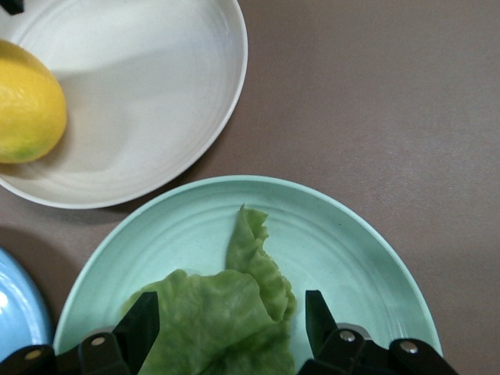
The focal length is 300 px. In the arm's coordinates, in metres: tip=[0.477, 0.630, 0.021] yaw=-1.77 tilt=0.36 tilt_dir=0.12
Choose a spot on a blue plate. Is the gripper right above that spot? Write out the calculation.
Blue plate: at (25, 320)
Spot straight below the gripper: (232, 298)
Gap right in the picture ~ -0.126 m
Gap up in the picture ~ -0.013 m
Picture right, in the arm's axes = (cos(yaw), sin(yaw)) = (cos(-1.77), sin(-1.77)) = (-0.198, -0.980)
Picture up, in the arm's axes = (-sin(yaw), cos(yaw)) = (0.980, -0.198)
Move = gap right * picture right + gap up * picture up = -0.126 * (-0.198, -0.980) + (-0.013) * (0.980, -0.198) = (0.012, 0.126) m
Target = tip + move = (0.477, 0.630) + (0.012, 0.126) = (0.489, 0.756) m
Length of the move = sqrt(0.012**2 + 0.126**2) = 0.127 m
Lined up (within 0.02 m)? 0.127 >= 0.02, so no
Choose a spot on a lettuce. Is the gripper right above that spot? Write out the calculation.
Lettuce: at (224, 320)
Spot straight below the gripper: (232, 298)
Gap right in the picture ~ -0.003 m
Gap up in the picture ~ -0.010 m
Picture right, in the arm's axes = (cos(yaw), sin(yaw)) = (cos(-1.77), sin(-1.77)) = (-0.198, -0.980)
Picture up, in the arm's axes = (-sin(yaw), cos(yaw)) = (0.980, -0.198)
Move = gap right * picture right + gap up * picture up = -0.003 * (-0.198, -0.980) + (-0.010) * (0.980, -0.198) = (-0.009, 0.005) m
Target = tip + move = (0.477, 0.630) + (-0.009, 0.005) = (0.468, 0.635) m
Length of the move = sqrt((-0.009)**2 + 0.005**2) = 0.010 m
Lined up (within 0.02 m)? 0.010 < 0.02, so yes
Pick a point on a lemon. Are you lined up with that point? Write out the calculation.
Lemon: at (32, 95)
Spot straight below the gripper: (232, 298)
Gap right in the picture ~ -0.100 m
Gap up in the picture ~ 0.107 m
Picture right, in the arm's axes = (cos(yaw), sin(yaw)) = (cos(-1.77), sin(-1.77)) = (-0.198, -0.980)
Picture up, in the arm's axes = (-sin(yaw), cos(yaw)) = (0.980, -0.198)
Move = gap right * picture right + gap up * picture up = -0.100 * (-0.198, -0.980) + 0.107 * (0.980, -0.198) = (0.125, 0.077) m
Target = tip + move = (0.477, 0.630) + (0.125, 0.077) = (0.602, 0.707) m
Length of the move = sqrt(0.125**2 + 0.077**2) = 0.147 m
Lined up (within 0.02 m)? 0.147 >= 0.02, so no
